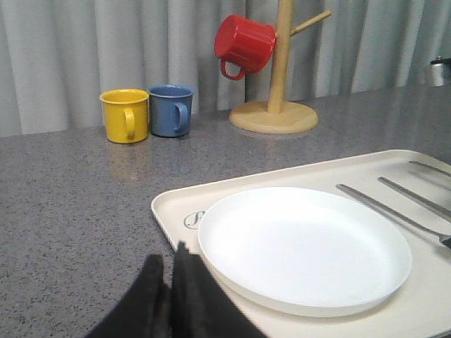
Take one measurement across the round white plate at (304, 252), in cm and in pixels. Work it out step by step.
Actual size ~ 17.7 cm
Edge pixels: (198, 230), (408, 273)
Size in pixels = sqrt((408 - 198)**2 + (273 - 230)**2) = 214 px
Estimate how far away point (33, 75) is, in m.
0.669
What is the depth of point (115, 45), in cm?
69.2
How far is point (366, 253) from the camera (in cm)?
38.8
